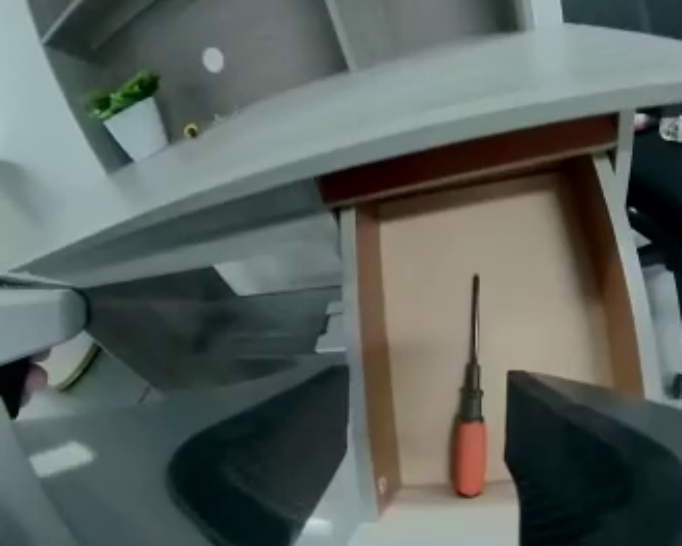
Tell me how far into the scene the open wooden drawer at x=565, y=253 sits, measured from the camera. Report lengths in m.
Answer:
In camera coordinates, the open wooden drawer at x=565, y=253 has a depth of 0.205 m.
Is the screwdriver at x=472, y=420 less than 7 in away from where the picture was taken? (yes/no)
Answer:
No
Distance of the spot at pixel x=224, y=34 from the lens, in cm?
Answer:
The distance from the camera to the spot at pixel x=224, y=34 is 50.1 cm.
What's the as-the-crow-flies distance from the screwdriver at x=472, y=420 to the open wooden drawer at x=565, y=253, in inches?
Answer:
The vector from the screwdriver at x=472, y=420 to the open wooden drawer at x=565, y=253 has a length of 5.9 in.
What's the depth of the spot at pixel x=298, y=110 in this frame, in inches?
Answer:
In this image, the depth of the spot at pixel x=298, y=110 is roughly 11.5 in.
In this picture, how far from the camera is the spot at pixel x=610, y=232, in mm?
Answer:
The distance from the camera to the spot at pixel x=610, y=232 is 151 mm.
